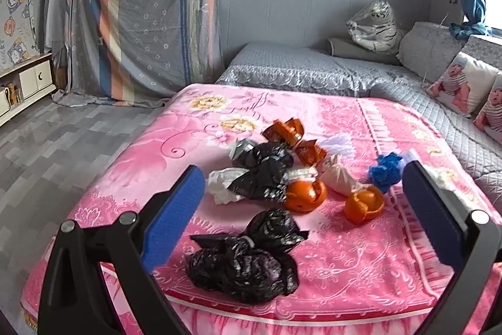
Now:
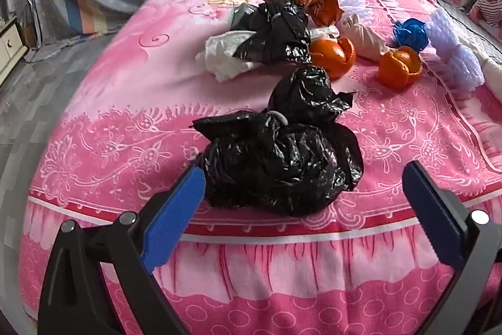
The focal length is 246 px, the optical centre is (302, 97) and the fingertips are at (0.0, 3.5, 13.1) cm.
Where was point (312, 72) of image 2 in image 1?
[276, 214]
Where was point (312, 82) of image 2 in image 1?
[274, 222]
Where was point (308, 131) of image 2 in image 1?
[261, 255]
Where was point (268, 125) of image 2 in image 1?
[234, 249]
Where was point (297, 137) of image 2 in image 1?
[253, 258]
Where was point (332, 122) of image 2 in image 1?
[283, 251]
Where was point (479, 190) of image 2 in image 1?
[399, 309]
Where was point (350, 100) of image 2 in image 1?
[306, 234]
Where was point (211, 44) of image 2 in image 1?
[213, 176]
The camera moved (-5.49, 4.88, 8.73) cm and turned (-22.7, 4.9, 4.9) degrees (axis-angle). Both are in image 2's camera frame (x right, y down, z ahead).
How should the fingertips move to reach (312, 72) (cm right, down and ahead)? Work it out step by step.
Match in image 1: (276, 214)
Lens distortion: significant, but it mostly cancels in the depth
Corrected for the turn = (276, 214) rotated by (22.7, -4.9, -4.9) degrees = (263, 112)
Disparity in x = 263 - 312 = -49 px
Pixels from centre = 263 - 302 = -39 px
Depth = (focal length × move right - pixels from centre × move ahead) / disparity = (246 × (-5.49) - (-39) × 8.73) / (-49) = (-1350.54 - (-340.47)) / (-49) = -1010.07 / (-49) = 20.6 cm
Right of the camera = (x - centre x) × depth / focal length = (312 - 302) × 20.6 / 246 = 0.8 cm
Down from the camera = (y - centre y) × depth / focal length = (72 - 97) × 20.6 / 246 = -2.1 cm
From the fingertips = (right, down, depth) - fingertips = (0.8, -2.1, 20.6) - (0.0, 3.5, 13.1) = (0.8, -5.6, 7.5) cm
Between the fingers? no
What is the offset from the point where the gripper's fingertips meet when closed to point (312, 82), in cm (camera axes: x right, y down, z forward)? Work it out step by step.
Match in image 1: (274, 222)
Lens distortion: significant, but it mostly cancels in the depth
Corrected for the turn = (274, 222) rotated by (22.7, -4.9, -4.9) degrees = (262, 119)
Disparity in x = 262 - 312 = -50 px
Pixels from centre = 262 - 302 = -40 px
Depth = (focal length × move right - pixels from centre × move ahead) / disparity = (246 × (-5.49) - (-40) × 8.73) / (-50) = (-1350.54 - (-349.2)) / (-50) = -1001.34 / (-50) = 20.0 cm
Right of the camera = (x - centre x) × depth / focal length = (312 - 302) × 20.0 / 246 = 0.8 cm
Down from the camera = (y - centre y) × depth / focal length = (82 - 97) × 20.0 / 246 = -1.2 cm
From the fingertips = (right, down, depth) - fingertips = (0.8, -1.2, 20.0) - (0.0, 3.5, 13.1) = (0.8, -4.7, 6.9) cm
Between the fingers? no
